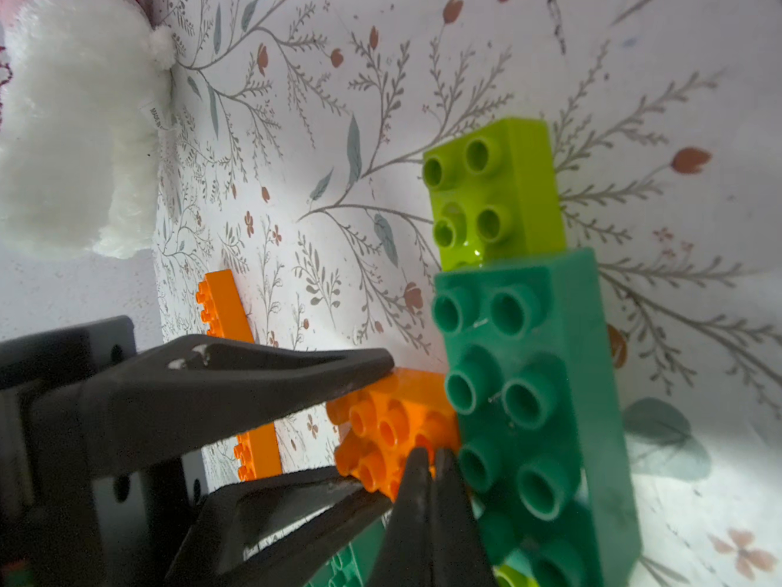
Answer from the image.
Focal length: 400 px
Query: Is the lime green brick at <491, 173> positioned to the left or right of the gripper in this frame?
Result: right
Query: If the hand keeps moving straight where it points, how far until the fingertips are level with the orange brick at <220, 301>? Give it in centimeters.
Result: 19.6 cm
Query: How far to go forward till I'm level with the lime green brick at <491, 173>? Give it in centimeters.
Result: 2.6 cm
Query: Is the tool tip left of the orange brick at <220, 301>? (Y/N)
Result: N
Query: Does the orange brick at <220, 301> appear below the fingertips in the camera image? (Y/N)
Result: N
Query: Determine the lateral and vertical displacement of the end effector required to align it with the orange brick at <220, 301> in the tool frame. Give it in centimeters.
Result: 16.9 cm left / 8.5 cm down
